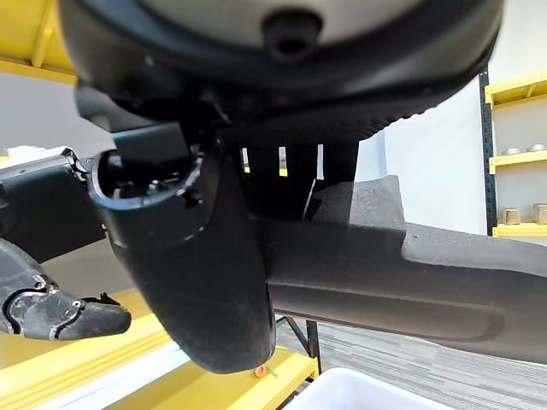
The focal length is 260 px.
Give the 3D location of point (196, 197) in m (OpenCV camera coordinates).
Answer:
(-0.019, -0.004, 0.064)

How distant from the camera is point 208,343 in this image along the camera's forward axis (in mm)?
92

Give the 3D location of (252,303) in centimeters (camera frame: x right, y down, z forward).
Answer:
(-0.7, 3.1, 8.6)

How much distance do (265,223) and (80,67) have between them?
0.06 m

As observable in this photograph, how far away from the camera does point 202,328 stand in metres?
0.09

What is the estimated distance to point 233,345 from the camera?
0.309 ft

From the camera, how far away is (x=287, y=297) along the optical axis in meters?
0.10

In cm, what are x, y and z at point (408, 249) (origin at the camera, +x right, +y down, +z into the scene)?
(4.5, 1.3, 8.7)

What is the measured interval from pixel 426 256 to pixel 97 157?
0.340 feet

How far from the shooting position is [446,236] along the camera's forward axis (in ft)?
0.32

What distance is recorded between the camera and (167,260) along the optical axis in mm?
70

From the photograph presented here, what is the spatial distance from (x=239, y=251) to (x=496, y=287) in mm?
84

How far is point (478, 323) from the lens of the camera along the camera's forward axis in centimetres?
9.4

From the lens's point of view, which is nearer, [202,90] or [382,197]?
[202,90]

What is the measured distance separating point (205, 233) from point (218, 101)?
33 millimetres

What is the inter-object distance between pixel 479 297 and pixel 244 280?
7.7cm

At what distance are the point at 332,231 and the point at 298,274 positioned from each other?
1.9cm

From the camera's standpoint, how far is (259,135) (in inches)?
3.01

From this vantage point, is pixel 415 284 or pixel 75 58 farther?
pixel 415 284

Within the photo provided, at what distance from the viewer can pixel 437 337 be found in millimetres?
111
